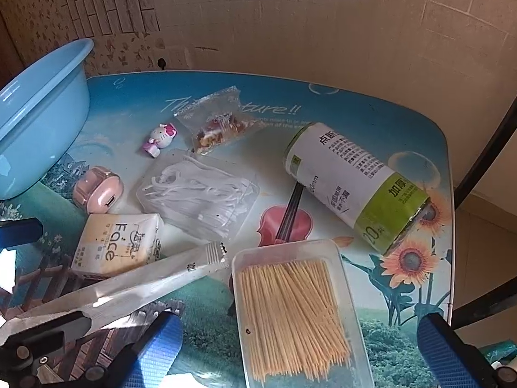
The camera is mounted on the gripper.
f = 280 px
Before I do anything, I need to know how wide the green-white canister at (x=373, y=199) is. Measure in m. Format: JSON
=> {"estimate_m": 0.043}
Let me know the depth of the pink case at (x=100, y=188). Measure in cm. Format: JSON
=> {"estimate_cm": 17.9}
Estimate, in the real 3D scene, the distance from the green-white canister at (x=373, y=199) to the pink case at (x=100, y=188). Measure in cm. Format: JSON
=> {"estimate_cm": 20.1}
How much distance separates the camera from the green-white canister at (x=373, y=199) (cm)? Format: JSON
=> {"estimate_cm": 15.8}
